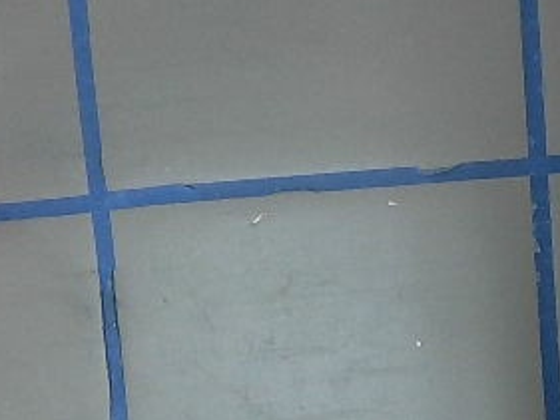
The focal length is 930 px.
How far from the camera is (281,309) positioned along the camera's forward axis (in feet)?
1.686

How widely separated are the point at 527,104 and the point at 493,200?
0.054m

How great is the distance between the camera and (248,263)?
0.516 meters

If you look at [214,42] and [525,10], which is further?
[214,42]

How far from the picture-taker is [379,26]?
49.7cm

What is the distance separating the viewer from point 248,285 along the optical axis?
0.517 m

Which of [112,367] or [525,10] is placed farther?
[112,367]

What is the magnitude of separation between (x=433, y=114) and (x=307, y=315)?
0.129 meters

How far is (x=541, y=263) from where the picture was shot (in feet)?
1.594

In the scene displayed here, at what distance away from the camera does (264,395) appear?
0.518m

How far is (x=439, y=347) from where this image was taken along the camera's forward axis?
0.498 metres

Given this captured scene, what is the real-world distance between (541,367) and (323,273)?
128mm

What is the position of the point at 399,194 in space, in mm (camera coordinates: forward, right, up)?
(499, 64, 9)

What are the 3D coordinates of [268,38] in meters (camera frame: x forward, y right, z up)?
(0.508, -0.006, 0.092)

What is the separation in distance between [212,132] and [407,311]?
14.4cm

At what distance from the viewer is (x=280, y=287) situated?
0.513 m

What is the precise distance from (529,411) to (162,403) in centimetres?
20.3

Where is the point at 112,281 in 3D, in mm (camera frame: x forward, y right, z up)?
(531, -91, -40)

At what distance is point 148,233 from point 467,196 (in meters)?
0.176

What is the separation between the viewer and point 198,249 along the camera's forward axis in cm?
52.1

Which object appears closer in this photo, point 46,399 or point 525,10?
point 525,10
